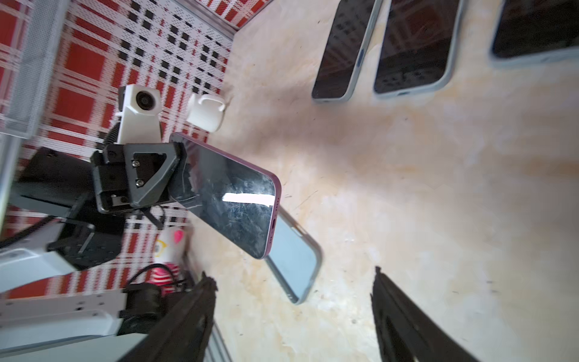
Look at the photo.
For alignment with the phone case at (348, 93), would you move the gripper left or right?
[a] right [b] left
[a] right
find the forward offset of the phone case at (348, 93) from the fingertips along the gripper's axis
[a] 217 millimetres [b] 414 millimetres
[a] 217 millimetres
